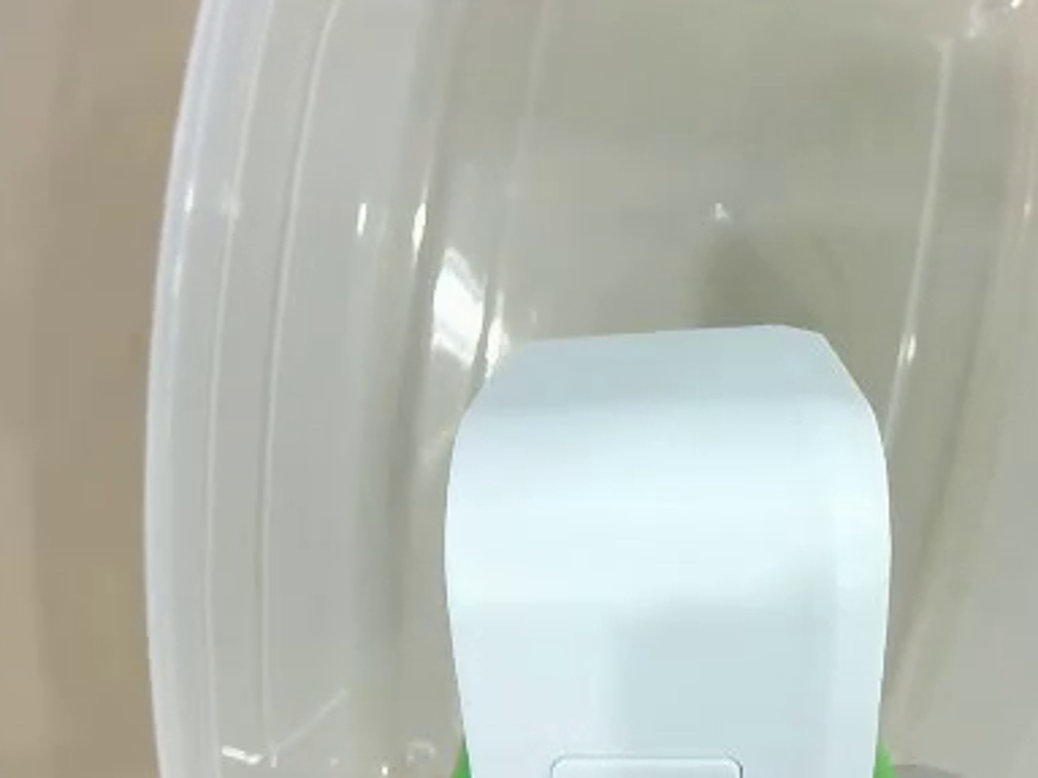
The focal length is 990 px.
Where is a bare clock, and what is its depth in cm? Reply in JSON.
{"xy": [670, 557], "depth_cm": 9.1}
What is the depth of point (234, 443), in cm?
19.5
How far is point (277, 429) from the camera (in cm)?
21.5
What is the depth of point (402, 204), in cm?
26.9
